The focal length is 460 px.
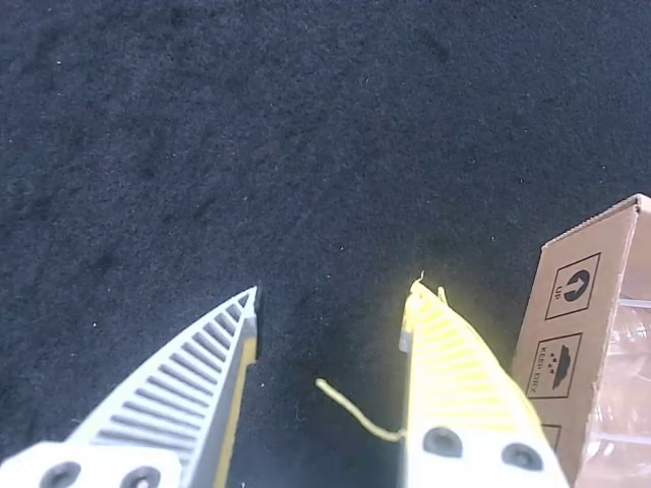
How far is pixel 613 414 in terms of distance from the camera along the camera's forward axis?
174 mm

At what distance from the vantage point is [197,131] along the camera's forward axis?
0.190 m

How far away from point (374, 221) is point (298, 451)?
9.1cm

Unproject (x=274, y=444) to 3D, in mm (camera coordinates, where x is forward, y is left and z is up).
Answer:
(156, 13, -70)

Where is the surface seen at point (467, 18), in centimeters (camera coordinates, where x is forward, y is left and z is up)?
(23.5, -7.8, 11.1)

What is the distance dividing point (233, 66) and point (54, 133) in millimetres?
78

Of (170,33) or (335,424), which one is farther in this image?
(170,33)

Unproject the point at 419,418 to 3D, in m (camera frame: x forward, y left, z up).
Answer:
(0.085, -0.020, -0.033)

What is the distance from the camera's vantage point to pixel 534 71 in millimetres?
230

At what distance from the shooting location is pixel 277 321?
170 mm

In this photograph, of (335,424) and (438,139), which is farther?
(438,139)

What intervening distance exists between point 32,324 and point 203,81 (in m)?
0.115

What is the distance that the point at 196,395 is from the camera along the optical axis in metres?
0.091

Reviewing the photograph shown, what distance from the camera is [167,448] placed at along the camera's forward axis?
7.9 centimetres

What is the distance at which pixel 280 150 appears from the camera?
0.193m

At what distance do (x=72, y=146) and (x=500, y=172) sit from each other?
17.9 cm

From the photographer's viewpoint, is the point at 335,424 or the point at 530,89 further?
the point at 530,89

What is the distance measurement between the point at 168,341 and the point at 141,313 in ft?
0.046

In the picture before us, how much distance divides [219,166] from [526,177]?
135 mm

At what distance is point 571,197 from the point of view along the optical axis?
0.684 ft

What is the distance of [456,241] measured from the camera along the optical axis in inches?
7.55
